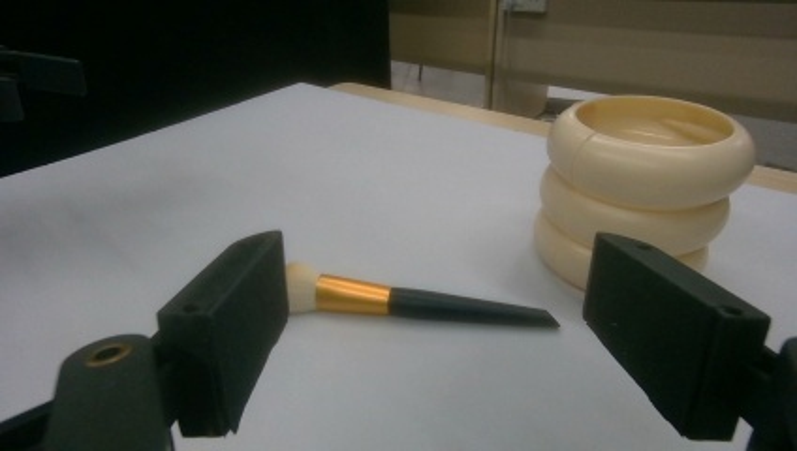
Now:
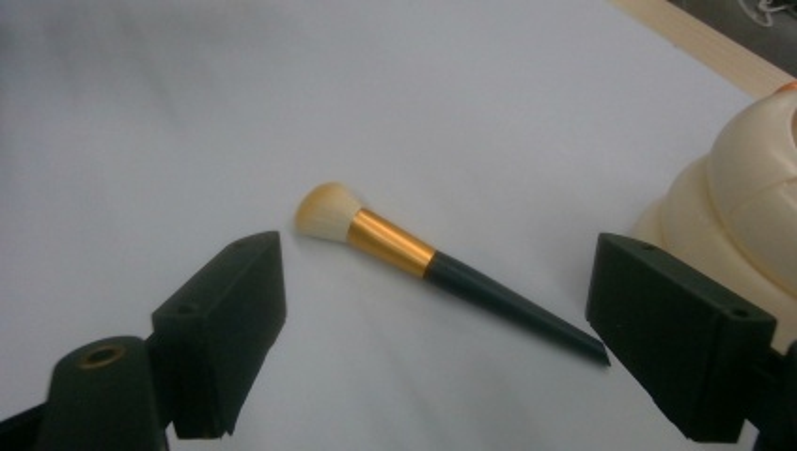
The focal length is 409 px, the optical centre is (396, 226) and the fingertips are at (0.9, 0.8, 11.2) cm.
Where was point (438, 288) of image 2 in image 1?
[402, 318]
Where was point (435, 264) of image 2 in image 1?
[394, 296]
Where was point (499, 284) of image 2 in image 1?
[450, 295]
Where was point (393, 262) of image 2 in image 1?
[359, 309]
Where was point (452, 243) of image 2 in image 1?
[403, 286]
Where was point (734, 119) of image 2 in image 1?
[549, 131]
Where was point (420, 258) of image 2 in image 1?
[380, 296]
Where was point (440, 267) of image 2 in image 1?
[399, 297]
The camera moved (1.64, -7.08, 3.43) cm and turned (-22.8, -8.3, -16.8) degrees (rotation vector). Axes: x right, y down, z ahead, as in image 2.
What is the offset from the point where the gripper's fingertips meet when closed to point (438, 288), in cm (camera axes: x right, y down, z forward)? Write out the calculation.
Same point in image 1: (402, 318)
Lens distortion: small
Corrected for the turn = (402, 318) rotated by (22.8, 8.3, 16.8) degrees = (458, 162)
Disparity in y = 162 − 288 = -126 px
Pixels from centre = 162 − 226 = -64 px
Depth = (focal length × move down − pixels from centre × move ahead) ÷ disparity = (409 × (-7.08) − (-64) × 3.43) ÷ (-126) = (-2895.72 − (-219.52)) ÷ (-126) = -2676.2 ÷ (-126) = 21.2 cm
Right of the camera = (x − centre x) × depth ÷ focal length = (438 − 396) × 21.2 ÷ 409 = 2.2 cm
Down from the camera = (y − centre y) × depth ÷ focal length = (288 − 226) × 21.2 ÷ 409 = 3.2 cm
From the fingertips = (right, down, depth) − fingertips = (2.2, 3.2, 21.2) − (0.9, 0.8, 11.2) = (1.3, 2.4, 10.0) cm
Is that point where the fingertips would close? no
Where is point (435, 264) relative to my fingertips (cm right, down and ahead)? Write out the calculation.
Same point in image 1: (394, 296)
Lens distortion: small
Corrected for the turn = (394, 296) rotated by (22.8, 8.3, 16.8) degrees = (458, 138)
Disparity in y = 138 − 264 = -126 px
Pixels from centre = 138 − 226 = -88 px
Depth = (focal length × move down − pixels from centre × move ahead) ÷ disparity = (409 × (-7.08) − (-88) × 3.43) ÷ (-126) = (-2895.72 − (-301.84)) ÷ (-126) = -2593.88 ÷ (-126) = 20.6 cm
Right of the camera = (x − centre x) × depth ÷ focal length = (435 − 396) × 20.6 ÷ 409 = 2.0 cm
Down from the camera = (y − centre y) × depth ÷ focal length = (264 − 226) × 20.6 ÷ 409 = 1.9 cm
From the fingertips = (right, down, depth) − fingertips = (2.0, 1.9, 20.6) − (0.9, 0.8, 11.2) = (1.1, 1.1, 9.4) cm
Is that point where the fingertips would close? no
